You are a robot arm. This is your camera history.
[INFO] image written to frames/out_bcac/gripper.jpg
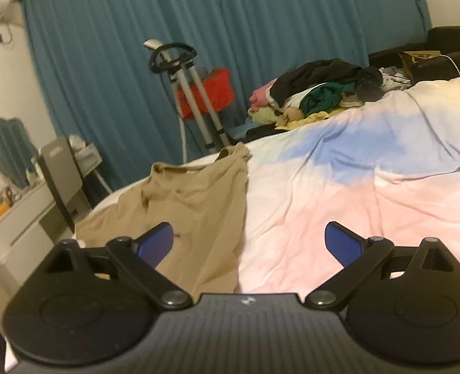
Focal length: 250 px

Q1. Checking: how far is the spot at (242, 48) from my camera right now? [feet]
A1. 4.8 feet.

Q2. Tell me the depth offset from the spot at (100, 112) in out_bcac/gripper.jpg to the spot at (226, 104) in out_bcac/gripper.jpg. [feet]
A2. -1.5 feet.

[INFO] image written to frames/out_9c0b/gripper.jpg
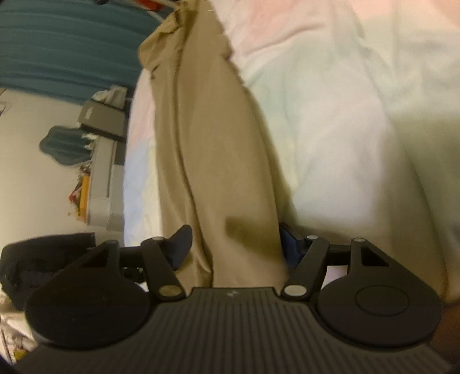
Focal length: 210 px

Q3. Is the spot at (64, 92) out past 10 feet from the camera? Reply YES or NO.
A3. NO.

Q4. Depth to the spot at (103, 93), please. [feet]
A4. 5.4 feet.

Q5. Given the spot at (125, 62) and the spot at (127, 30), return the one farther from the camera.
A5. The spot at (125, 62).

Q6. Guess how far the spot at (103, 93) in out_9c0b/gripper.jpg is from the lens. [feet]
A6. 5.4 feet.

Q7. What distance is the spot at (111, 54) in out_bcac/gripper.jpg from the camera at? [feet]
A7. 5.1 feet.

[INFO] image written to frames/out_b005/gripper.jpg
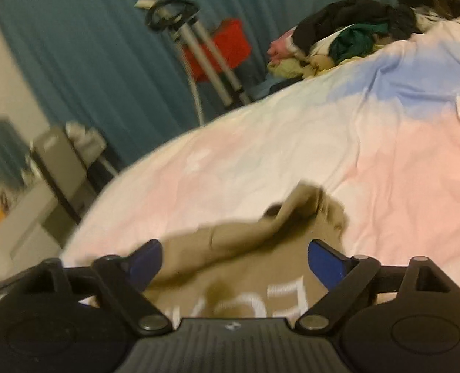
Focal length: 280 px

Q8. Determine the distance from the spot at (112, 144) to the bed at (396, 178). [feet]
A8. 6.5 feet.

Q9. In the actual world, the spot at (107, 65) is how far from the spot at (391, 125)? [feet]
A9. 6.0 feet.

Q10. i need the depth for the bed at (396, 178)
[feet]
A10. 0.8 feet.

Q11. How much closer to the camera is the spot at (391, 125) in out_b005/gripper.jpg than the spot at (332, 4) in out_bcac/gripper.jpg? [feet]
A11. 3.0 feet.

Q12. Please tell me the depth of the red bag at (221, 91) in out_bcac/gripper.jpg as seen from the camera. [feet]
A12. 4.1 feet.

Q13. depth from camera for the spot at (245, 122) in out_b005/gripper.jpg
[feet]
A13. 1.7 feet.

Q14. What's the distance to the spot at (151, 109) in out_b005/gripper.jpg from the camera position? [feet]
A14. 5.7 feet.

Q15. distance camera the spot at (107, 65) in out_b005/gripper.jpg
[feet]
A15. 5.2 feet.

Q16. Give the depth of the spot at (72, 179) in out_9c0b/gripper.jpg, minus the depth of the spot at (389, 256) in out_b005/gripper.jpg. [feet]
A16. 4.3 feet.

